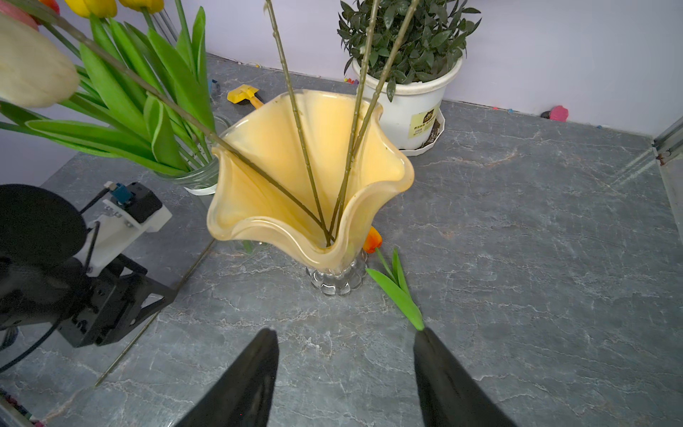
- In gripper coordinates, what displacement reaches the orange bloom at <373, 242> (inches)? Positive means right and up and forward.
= 1.7, -4.3, 9.0
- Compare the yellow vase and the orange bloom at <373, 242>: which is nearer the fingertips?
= yellow vase
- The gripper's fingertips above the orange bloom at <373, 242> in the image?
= no
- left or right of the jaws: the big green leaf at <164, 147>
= left
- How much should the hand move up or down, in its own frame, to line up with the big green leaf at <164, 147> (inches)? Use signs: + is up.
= 1.4
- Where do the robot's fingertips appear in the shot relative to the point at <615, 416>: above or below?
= above
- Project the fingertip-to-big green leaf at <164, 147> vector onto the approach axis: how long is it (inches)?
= 6.2
